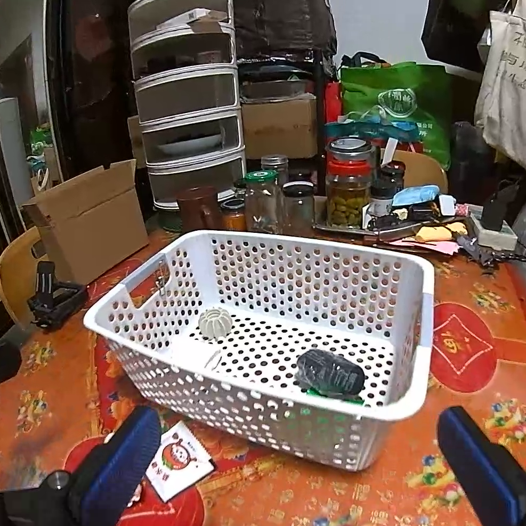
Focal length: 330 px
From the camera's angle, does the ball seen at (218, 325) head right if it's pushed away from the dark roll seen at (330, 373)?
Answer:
No
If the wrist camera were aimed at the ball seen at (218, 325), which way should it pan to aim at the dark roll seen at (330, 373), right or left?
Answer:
Right
